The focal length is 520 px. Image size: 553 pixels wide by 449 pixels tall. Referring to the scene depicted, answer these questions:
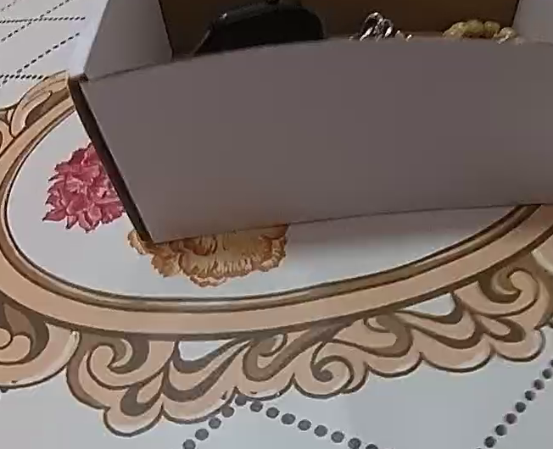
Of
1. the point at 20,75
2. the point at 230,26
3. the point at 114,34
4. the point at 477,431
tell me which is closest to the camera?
the point at 477,431

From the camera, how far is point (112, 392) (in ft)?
0.465

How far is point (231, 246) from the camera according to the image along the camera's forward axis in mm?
168

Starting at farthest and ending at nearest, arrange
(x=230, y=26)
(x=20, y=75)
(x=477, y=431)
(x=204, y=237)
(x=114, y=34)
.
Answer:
(x=20, y=75) → (x=230, y=26) → (x=204, y=237) → (x=114, y=34) → (x=477, y=431)

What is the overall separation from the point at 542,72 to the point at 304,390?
109 mm

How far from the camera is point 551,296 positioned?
14.8cm

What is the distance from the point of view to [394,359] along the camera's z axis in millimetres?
140

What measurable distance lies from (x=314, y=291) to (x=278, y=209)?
2.8 centimetres

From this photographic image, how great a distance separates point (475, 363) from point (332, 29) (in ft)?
0.547

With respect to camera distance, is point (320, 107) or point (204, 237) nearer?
point (320, 107)

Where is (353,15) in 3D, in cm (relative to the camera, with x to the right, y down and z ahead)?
(3.3, -10.0, 22.9)

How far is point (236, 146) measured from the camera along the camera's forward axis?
0.463 feet

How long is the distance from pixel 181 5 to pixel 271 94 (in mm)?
119

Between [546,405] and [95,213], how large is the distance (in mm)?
163

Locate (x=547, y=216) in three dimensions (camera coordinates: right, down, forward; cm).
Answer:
(9.5, -0.7, 16.8)

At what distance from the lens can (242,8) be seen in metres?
0.200

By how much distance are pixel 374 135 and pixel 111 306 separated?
0.312ft

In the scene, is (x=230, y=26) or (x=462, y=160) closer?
(x=462, y=160)

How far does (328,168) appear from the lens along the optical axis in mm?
151

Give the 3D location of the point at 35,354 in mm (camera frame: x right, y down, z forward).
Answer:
(-79, 38, 152)

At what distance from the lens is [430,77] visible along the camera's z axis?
0.412 ft

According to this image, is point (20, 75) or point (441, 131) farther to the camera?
point (20, 75)

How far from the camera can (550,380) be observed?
0.132 meters
